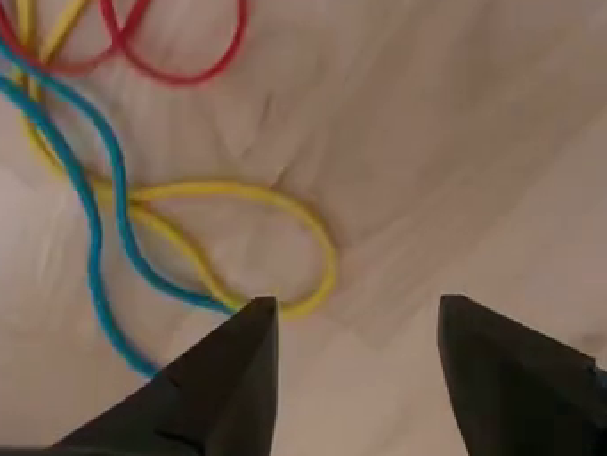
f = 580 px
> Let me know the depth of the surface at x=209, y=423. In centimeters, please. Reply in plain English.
The range from the camera to the surface at x=209, y=423 is 6.2 centimetres.
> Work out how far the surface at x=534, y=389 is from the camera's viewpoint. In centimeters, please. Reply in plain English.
The distance from the camera to the surface at x=534, y=389 comes out to 7.1 centimetres.
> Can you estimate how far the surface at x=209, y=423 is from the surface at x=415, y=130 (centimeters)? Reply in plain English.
The real-world distance between the surface at x=415, y=130 and the surface at x=209, y=423 is approximately 8.1 centimetres.
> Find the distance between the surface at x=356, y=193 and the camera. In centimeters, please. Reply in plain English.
In this image, the depth of the surface at x=356, y=193 is roughly 13.1 centimetres.
